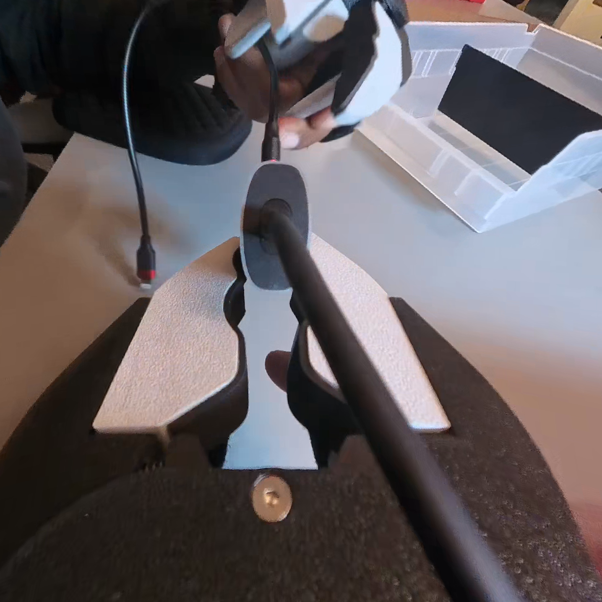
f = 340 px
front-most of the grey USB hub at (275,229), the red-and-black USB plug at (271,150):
the grey USB hub
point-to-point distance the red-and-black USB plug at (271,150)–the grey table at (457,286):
19.9 cm
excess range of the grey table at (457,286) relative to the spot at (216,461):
10.0 cm
